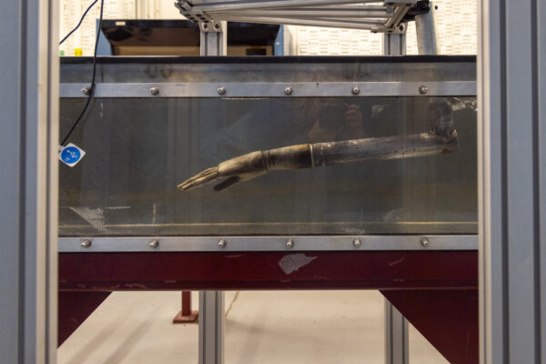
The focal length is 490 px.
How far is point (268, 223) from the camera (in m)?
1.040
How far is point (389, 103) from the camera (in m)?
1.022
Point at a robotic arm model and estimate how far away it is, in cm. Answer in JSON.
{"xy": [336, 152], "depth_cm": 102.8}
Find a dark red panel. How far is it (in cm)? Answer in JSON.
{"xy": [270, 269], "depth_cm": 101.0}
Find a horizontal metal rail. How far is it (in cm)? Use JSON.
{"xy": [277, 242], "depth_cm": 101.4}
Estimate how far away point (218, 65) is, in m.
1.021
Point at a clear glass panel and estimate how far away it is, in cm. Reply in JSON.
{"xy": [267, 199], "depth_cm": 105.0}
